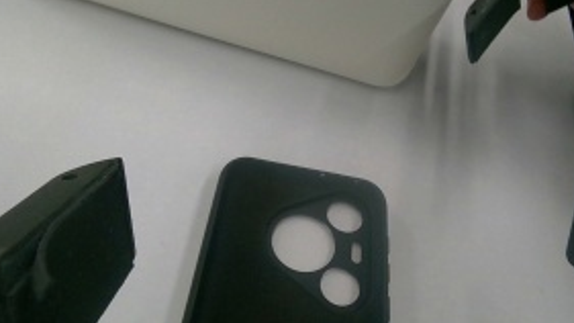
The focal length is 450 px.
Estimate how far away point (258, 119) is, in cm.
24.0
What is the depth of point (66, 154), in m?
0.204
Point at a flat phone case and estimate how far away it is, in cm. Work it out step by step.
Pixel: (287, 299)
Edges: (193, 285), (387, 285)
Span in the image = 387 − 193 = 194 px
True span ≈ 8.2 cm
Depth = focal length × true span / span in the image = 450 × 8.2 / 194 = 19.0 cm
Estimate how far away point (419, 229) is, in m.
0.219
